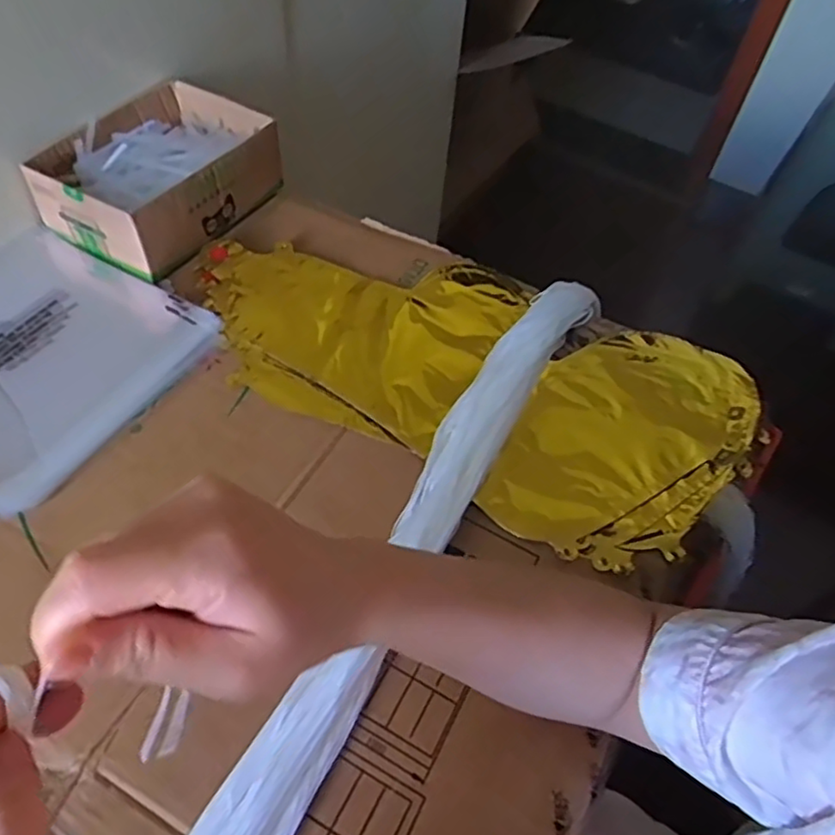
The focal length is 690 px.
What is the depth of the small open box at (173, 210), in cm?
62.3
